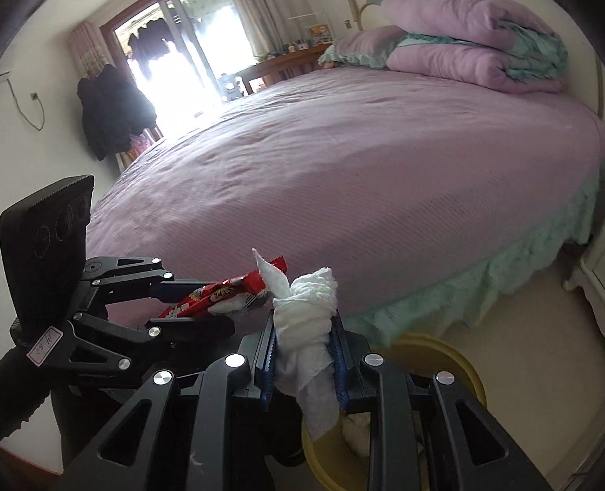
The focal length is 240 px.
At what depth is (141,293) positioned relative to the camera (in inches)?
5.89

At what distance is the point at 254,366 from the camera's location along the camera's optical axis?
0.07 m

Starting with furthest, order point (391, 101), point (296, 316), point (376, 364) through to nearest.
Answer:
point (391, 101) > point (296, 316) > point (376, 364)

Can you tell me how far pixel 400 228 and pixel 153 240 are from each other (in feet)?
0.97

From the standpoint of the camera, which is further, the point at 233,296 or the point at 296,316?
the point at 233,296

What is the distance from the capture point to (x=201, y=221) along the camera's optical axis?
26.6cm

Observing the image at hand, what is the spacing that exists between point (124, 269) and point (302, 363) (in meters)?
0.17

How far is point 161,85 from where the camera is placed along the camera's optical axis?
6.768ft

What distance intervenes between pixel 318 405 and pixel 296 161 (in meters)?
0.28

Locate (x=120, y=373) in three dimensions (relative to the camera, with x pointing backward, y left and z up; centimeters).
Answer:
(-7.8, 8.8, -6.0)

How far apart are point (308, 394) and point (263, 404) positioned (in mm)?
26

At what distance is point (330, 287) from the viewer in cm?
11.3

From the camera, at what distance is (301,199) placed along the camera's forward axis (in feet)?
0.82

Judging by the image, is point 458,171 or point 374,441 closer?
point 374,441

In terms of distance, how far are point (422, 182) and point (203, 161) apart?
40.3 cm

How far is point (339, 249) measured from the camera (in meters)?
0.22

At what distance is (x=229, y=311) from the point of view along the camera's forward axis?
13.0cm

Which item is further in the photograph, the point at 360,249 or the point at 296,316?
the point at 360,249

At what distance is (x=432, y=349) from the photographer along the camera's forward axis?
1.023 feet

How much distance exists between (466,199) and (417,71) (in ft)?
2.35

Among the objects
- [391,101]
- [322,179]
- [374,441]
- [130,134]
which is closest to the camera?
[374,441]

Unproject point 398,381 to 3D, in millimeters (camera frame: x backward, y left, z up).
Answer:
(-63, -31, -43)

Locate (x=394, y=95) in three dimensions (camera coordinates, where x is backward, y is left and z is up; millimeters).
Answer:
(-433, -205, 340)
